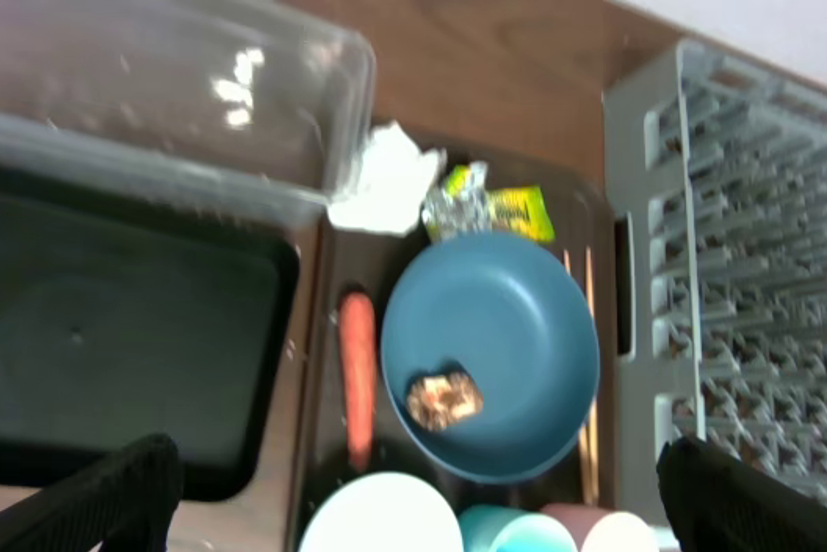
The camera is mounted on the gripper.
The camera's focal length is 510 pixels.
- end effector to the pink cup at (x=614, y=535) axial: 19 centimetres
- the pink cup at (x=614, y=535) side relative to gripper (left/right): right
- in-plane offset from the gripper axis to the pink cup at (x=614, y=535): 14 centimetres to the right and 27 centimetres down
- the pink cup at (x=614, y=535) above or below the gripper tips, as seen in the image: below
